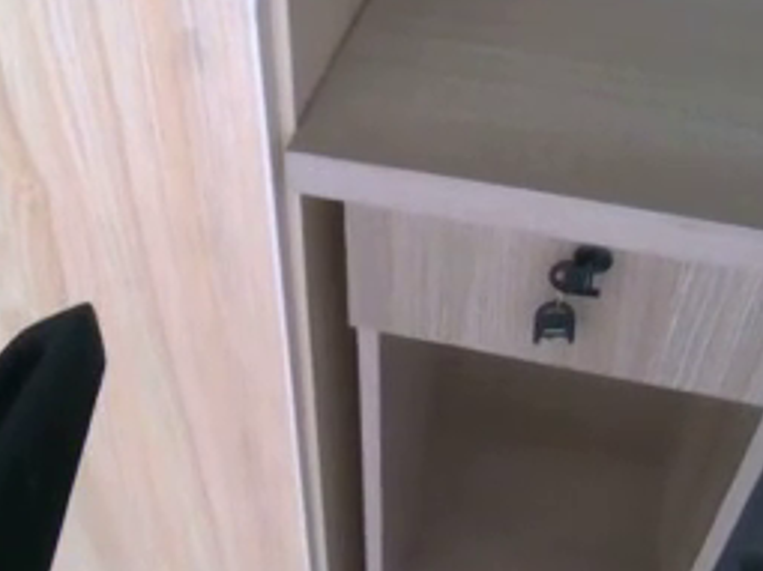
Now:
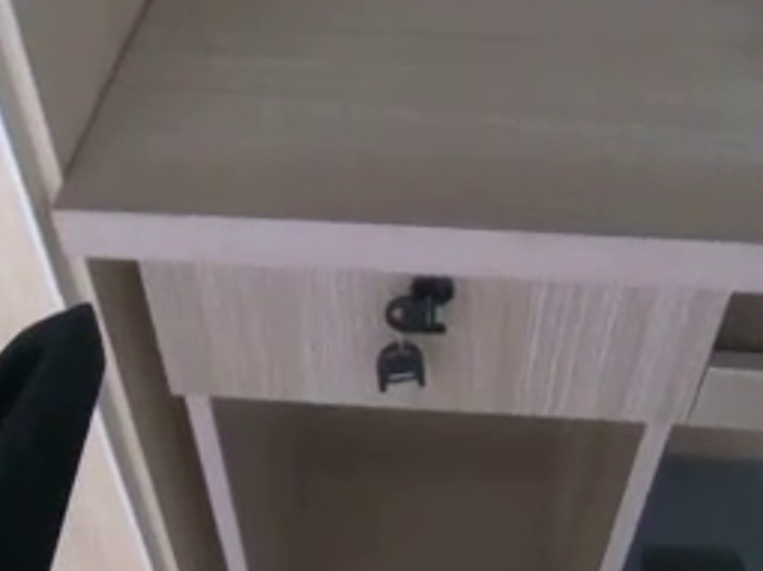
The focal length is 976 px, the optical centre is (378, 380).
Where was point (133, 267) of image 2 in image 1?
[339, 208]
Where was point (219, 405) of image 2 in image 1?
[386, 341]
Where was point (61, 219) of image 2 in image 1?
[289, 160]
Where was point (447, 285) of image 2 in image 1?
[607, 256]
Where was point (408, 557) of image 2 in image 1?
[520, 523]
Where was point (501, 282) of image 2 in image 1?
[655, 259]
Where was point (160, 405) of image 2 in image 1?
[335, 332]
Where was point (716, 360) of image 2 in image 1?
out of view
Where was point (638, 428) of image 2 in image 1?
[758, 412]
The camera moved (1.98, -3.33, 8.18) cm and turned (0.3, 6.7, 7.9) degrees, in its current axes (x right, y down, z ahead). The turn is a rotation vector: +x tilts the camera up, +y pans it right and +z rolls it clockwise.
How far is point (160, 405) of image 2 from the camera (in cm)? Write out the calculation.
Same point in image 1: (335, 332)
Lens distortion: small
With the camera's turn undone = (335, 332) rotated by (-0.3, -6.7, -7.9) degrees = (214, 351)
Parallax in x = 214 - 160 = 54 px
Pixels from centre = 214 - 378 = -164 px
Depth = (focal length * move right - pixels from centre * move ahead) / parallax = (976 * 1.98 - (-164) * 8.18) / 54 = (1932.48 - (-1341.52)) / 54 = 3274 / 54 = 60.6 cm
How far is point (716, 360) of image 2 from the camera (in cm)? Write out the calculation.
Same point in image 1: out of view, so can't triangulate
Depth ~ 51.7 cm
